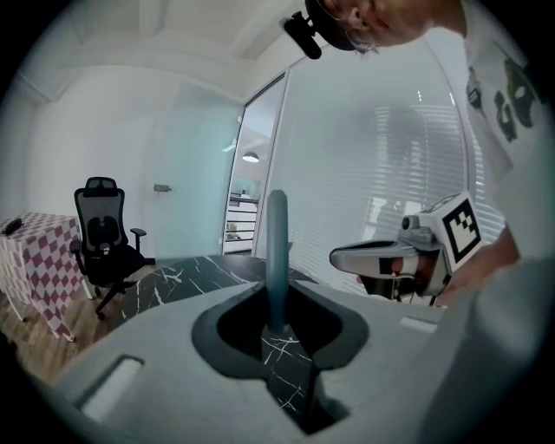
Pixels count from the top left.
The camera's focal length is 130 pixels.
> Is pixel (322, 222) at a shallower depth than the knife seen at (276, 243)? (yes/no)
no
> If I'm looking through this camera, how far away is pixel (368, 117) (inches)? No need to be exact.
17
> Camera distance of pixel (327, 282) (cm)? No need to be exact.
59
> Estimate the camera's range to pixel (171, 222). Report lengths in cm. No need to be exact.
131
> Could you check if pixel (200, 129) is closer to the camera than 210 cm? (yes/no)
yes
